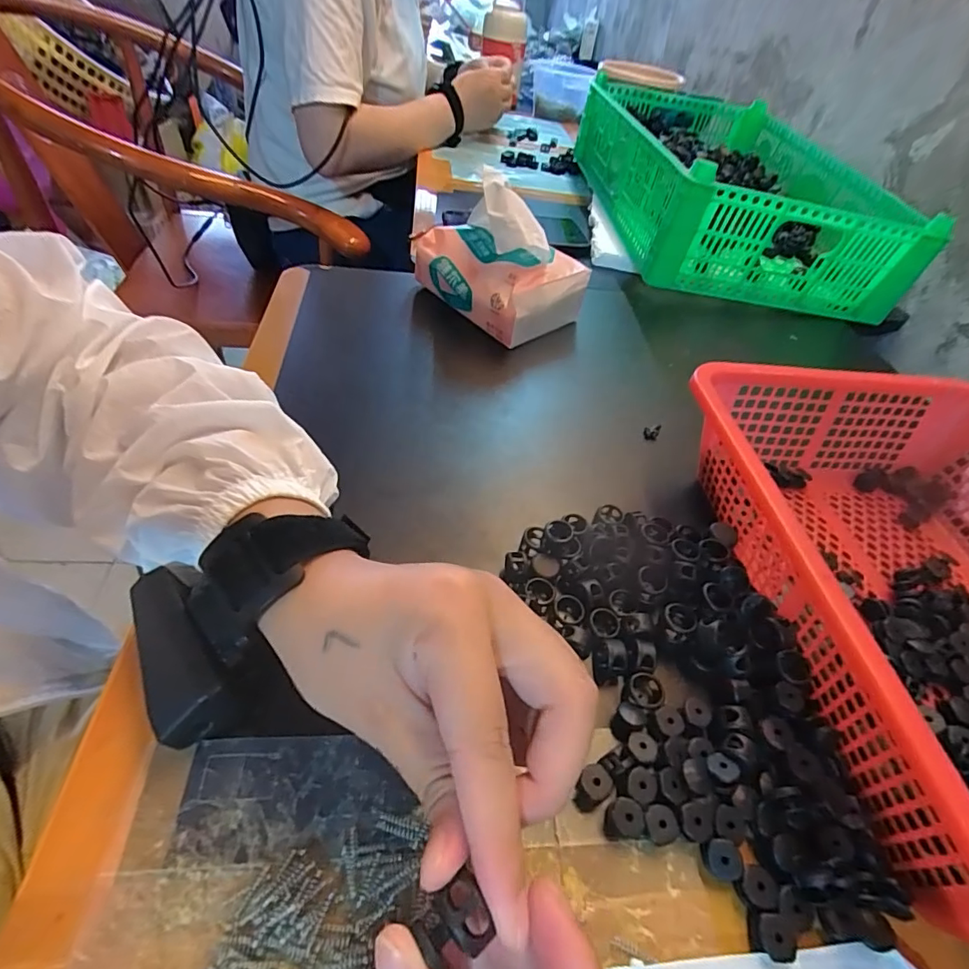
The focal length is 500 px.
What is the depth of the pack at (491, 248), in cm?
44.4
